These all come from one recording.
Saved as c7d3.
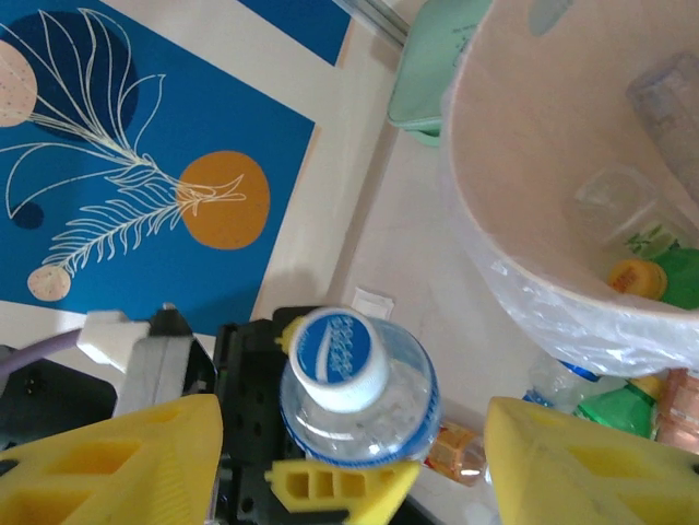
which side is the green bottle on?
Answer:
Right
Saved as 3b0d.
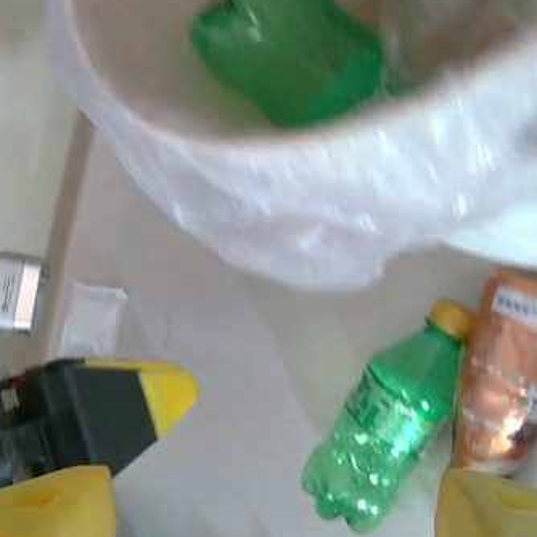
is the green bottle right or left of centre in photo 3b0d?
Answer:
Right
